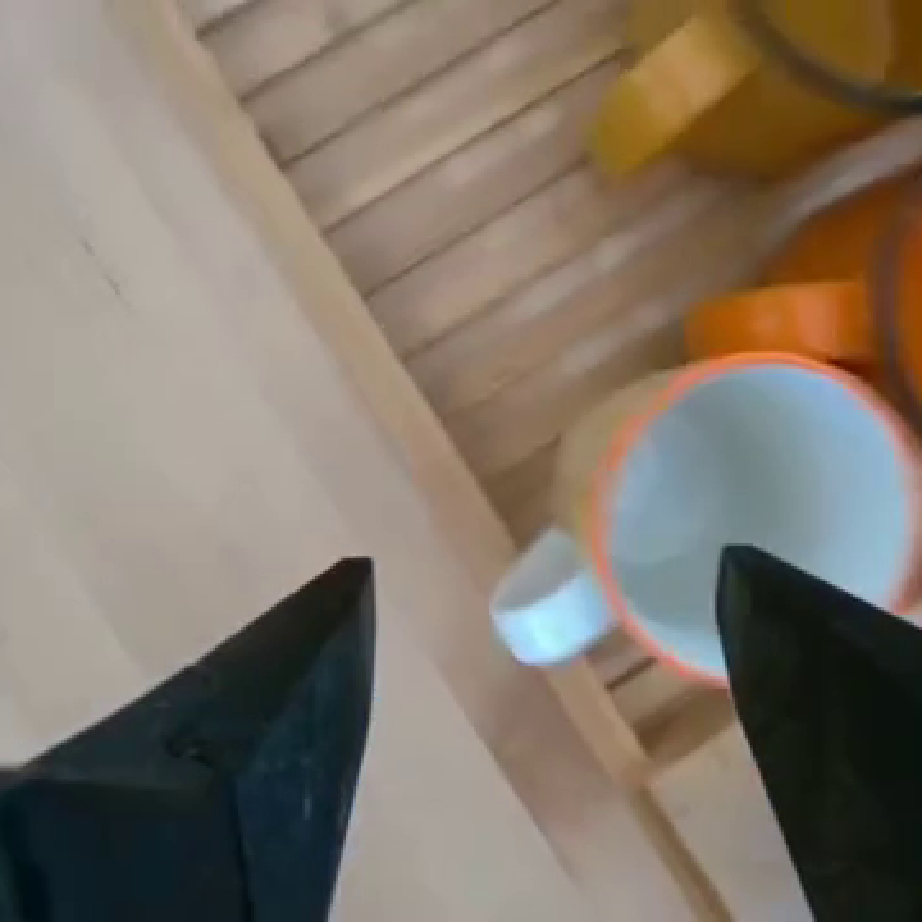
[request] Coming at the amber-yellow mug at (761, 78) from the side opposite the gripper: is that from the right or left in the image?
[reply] right
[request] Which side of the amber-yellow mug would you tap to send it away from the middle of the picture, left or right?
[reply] left
